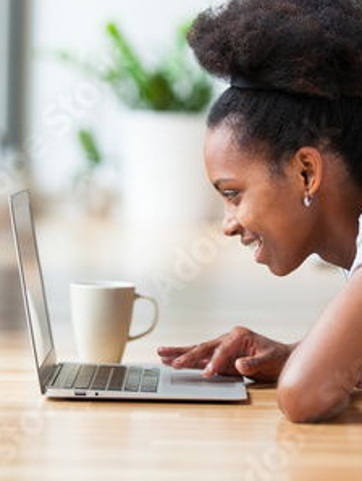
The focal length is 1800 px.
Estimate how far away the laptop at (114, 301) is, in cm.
220.8
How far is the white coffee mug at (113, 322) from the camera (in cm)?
233.5
